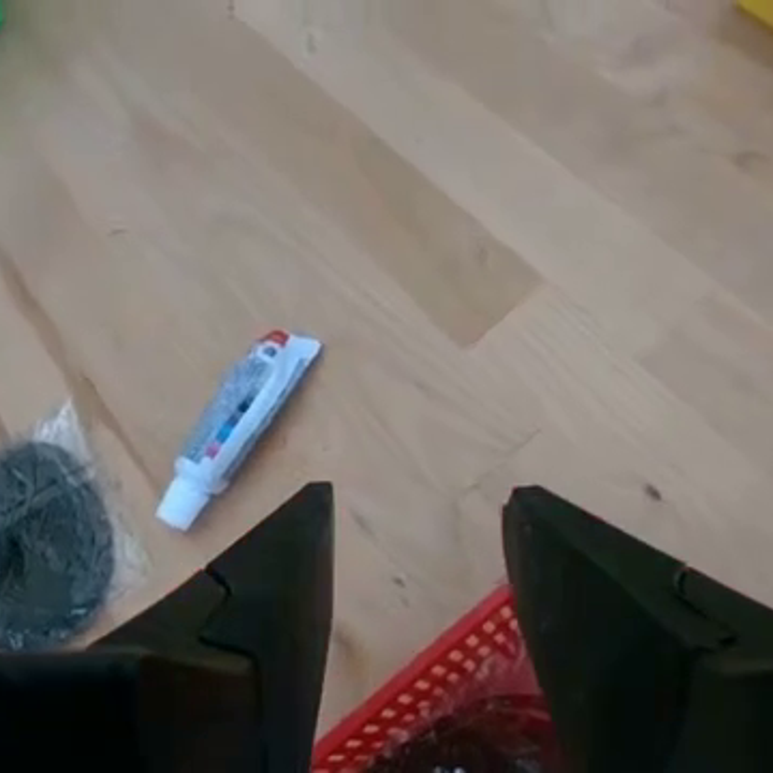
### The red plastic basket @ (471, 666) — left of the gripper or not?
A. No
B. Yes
A. No

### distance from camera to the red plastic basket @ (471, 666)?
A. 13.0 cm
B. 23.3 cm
B. 23.3 cm

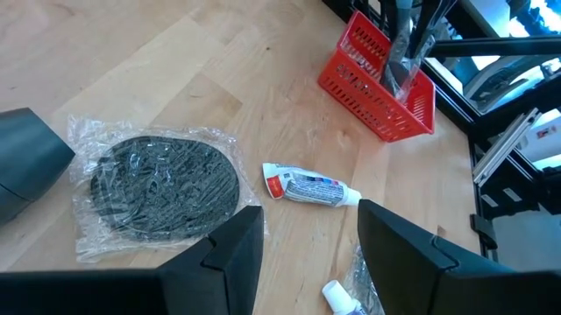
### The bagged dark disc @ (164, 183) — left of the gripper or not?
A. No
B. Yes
B. Yes

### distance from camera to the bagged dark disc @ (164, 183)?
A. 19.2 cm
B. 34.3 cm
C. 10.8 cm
A. 19.2 cm

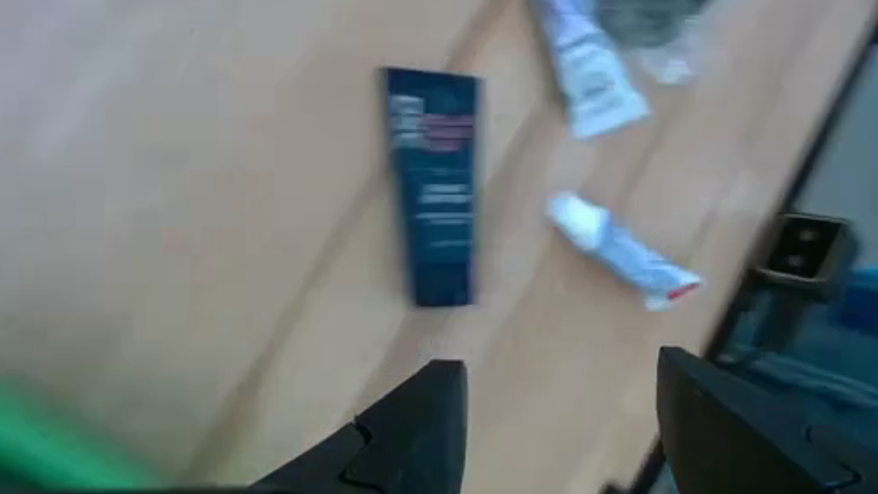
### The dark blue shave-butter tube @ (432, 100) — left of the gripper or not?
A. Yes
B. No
A. Yes

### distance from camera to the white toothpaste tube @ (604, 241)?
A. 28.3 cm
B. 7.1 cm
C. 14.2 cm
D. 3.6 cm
A. 28.3 cm

